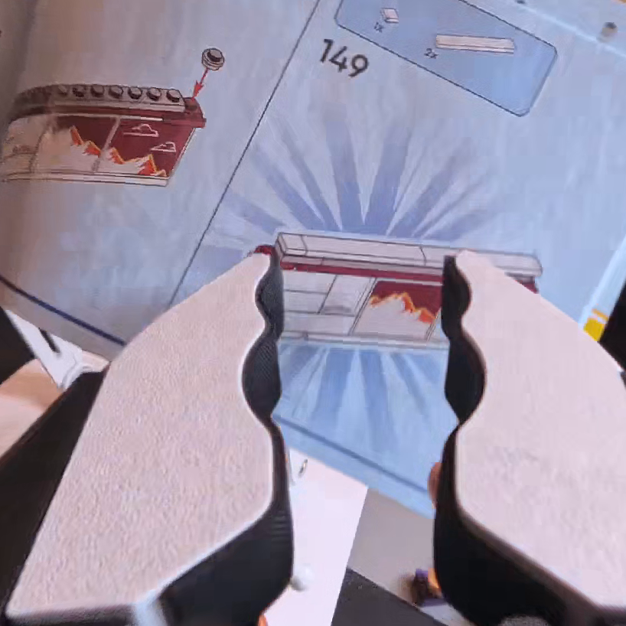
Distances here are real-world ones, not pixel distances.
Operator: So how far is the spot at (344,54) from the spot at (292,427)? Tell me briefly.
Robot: About 101 millimeters apart.
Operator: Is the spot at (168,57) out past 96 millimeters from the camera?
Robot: yes
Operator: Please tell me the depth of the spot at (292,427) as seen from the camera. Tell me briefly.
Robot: About 167 millimeters from the camera.
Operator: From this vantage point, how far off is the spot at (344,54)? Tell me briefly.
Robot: Roughly 165 millimeters from the viewpoint.
